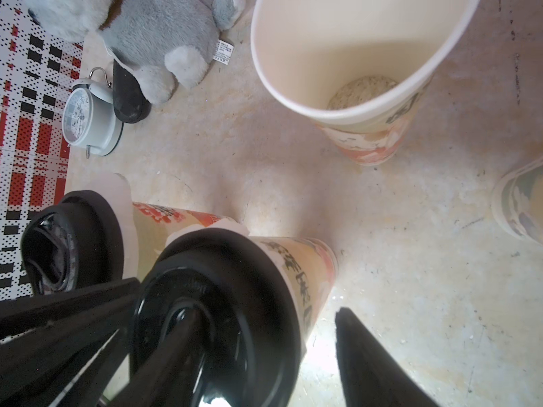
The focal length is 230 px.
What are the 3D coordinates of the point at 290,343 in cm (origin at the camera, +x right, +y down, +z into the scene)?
(0.7, 5.1, 9.1)

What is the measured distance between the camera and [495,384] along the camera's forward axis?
19.3 centimetres

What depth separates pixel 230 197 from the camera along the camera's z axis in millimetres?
319

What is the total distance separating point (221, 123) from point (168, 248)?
0.261 meters

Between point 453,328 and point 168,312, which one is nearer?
point 168,312

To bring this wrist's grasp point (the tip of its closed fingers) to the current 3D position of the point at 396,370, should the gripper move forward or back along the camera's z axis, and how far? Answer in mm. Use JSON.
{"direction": "back", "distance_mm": 32}

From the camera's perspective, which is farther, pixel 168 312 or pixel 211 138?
pixel 211 138

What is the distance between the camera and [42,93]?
1.684 feet

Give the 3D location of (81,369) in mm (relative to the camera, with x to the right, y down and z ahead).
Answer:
(-95, 77, 113)

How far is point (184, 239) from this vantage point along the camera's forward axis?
10.9cm

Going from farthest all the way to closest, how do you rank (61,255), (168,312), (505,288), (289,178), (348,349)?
(289,178), (505,288), (61,255), (168,312), (348,349)

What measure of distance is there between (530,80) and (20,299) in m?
0.369

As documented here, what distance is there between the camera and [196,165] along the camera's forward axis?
1.149ft

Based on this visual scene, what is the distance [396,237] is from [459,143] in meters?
0.098

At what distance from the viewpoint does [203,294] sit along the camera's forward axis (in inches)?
3.67

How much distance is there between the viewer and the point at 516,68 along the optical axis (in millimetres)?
199

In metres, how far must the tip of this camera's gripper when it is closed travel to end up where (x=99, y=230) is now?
0.126

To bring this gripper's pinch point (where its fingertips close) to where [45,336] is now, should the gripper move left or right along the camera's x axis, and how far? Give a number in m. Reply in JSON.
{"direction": "left", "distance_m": 0.085}

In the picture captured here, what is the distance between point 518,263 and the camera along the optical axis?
19.2cm

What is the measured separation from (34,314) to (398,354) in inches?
10.73

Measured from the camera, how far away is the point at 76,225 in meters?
0.142

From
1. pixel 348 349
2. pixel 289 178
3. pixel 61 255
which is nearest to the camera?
pixel 348 349

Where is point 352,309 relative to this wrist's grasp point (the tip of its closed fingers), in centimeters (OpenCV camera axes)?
(8.7, 5.4, 14.7)

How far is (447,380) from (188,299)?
9.63 inches

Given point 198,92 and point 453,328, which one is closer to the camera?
point 453,328

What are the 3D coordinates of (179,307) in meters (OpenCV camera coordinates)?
(-0.040, 0.042, 0.099)

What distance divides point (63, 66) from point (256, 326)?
76.9 centimetres
